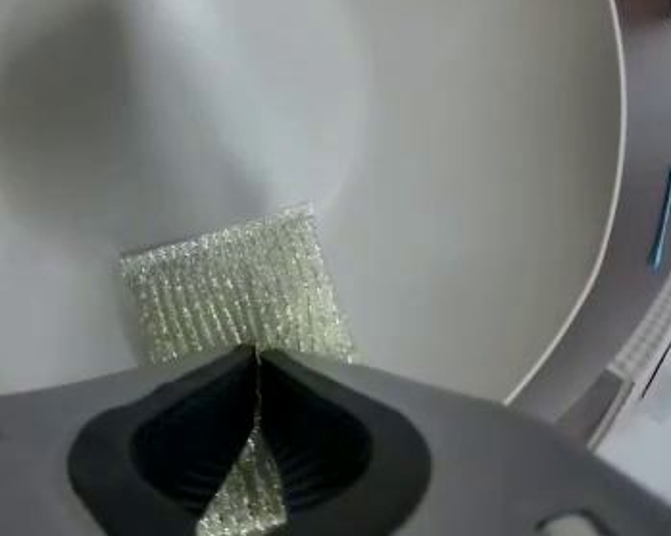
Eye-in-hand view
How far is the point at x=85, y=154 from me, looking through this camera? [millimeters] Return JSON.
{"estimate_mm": 82}

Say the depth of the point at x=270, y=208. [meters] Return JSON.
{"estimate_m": 0.115}

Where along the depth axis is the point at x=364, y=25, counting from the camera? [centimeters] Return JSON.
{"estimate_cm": 10.2}

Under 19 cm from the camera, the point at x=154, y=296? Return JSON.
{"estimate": true}

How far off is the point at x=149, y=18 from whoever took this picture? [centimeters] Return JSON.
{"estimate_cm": 7.2}

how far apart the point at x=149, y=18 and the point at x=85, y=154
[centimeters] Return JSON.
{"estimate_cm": 6.4}

